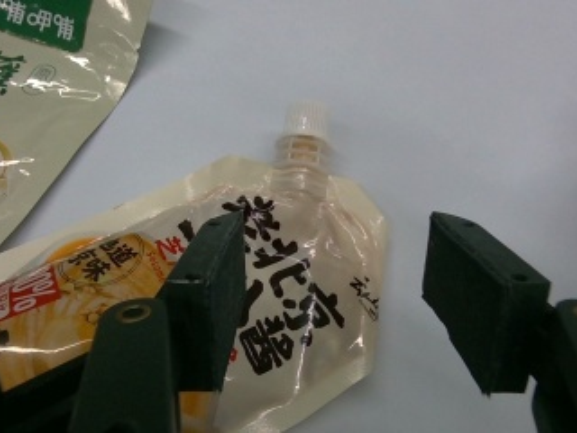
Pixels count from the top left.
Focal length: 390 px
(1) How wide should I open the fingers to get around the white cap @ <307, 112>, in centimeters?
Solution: 1.7
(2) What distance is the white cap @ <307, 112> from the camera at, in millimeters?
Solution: 177
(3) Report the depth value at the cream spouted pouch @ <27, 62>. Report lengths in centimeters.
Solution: 17.1
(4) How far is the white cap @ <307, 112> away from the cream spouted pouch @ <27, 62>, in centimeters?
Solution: 12.5
